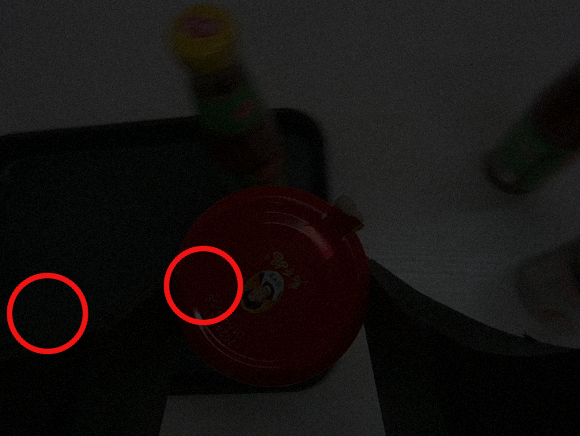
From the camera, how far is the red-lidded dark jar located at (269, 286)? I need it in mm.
~120 millimetres
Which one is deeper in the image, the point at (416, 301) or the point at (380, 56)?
the point at (380, 56)
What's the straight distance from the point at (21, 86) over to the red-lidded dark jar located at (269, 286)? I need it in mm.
~449 millimetres
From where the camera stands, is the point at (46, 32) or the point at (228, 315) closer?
the point at (228, 315)
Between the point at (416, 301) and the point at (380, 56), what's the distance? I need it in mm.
~354 millimetres
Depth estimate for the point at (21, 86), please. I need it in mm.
~418 millimetres
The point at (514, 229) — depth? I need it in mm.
~327 millimetres
